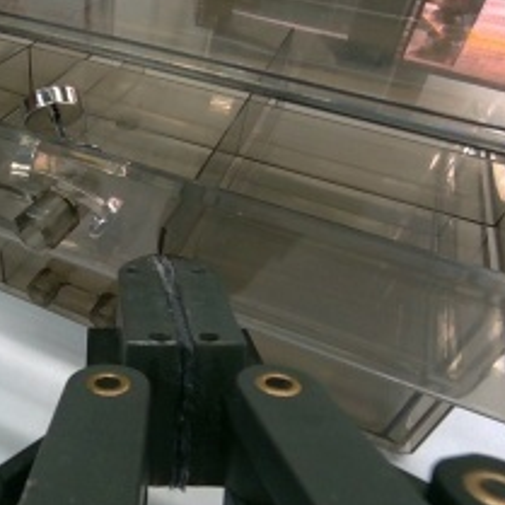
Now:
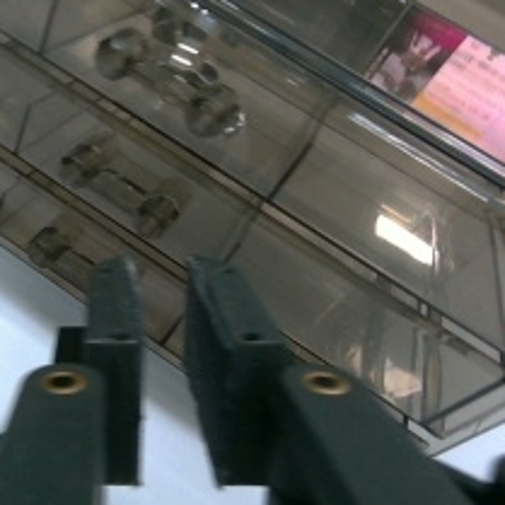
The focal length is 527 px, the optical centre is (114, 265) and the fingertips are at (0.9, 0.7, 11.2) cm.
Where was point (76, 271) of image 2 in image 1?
[78, 301]
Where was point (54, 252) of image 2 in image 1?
[51, 290]
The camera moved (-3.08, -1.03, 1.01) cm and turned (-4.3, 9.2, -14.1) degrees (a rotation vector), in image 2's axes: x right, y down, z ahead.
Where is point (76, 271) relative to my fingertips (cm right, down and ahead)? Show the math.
Same point in image 1: (78, 301)
Lens distortion: small
Without the rotation = (78, 301) rotated by (4.3, -9.2, 14.1) degrees = (-11, 241)
Parallax in x = -11 − 76 = -87 px
Pixels from centre = -11 − 114 = -125 px
Depth = (focal length × move right − pixels from centre × move ahead) / parallax = (527 × (-3.08) − (-125) × 1.01) / (-87) = (-1623.16 − (-126.25)) / (-87) = -1496.91 / (-87) = 17.2 cm
Right of the camera = (x − centre x) × depth / focal length = (76 − 114) × 17.2 / 527 = -1.2 cm
Down from the camera = (y − centre y) × depth / focal length = (271 − 265) × 17.2 / 527 = 0.2 cm
From the fingertips = (right, down, depth) − fingertips = (-1.2, 0.2, 17.2) − (0.9, 0.7, 11.2) = (-2.1, -0.5, 6.0) cm
Would closing now pinch that exact spot? no
